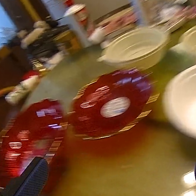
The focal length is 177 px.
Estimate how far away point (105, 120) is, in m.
0.311
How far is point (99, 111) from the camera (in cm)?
33.1
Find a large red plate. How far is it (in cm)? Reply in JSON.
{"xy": [27, 139], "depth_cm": 35.3}
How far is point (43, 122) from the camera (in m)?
0.352
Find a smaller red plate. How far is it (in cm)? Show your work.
Pixel: (113, 105)
Edges: (72, 124), (150, 83)
Apparent size = sqrt((150 - 72)**2 + (124 - 83)**2) = 88 px
Physical size ~ 15.3 cm
Distance = focal length * physical size / apparent size = 177 * 15.3 / 88 = 30.8 cm
